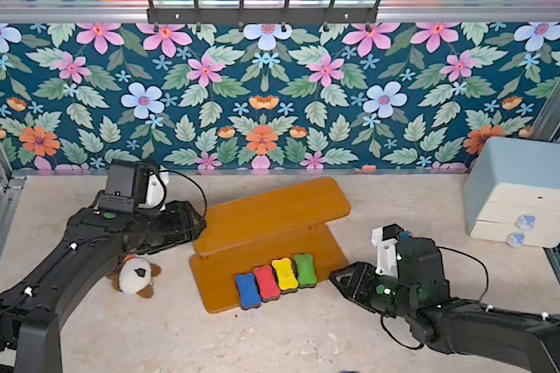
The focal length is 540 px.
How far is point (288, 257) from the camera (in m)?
1.05
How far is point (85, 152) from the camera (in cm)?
123.1
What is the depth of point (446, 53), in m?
1.05
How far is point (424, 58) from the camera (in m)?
1.05
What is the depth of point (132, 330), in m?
0.98
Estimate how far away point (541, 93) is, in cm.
110.7
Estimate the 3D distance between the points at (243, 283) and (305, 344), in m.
0.16
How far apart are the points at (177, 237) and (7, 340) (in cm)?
34.8
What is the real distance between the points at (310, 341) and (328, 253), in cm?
19.2
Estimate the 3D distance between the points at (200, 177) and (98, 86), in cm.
30.4
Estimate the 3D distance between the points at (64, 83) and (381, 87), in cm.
64.3
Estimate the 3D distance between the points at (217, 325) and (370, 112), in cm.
55.7
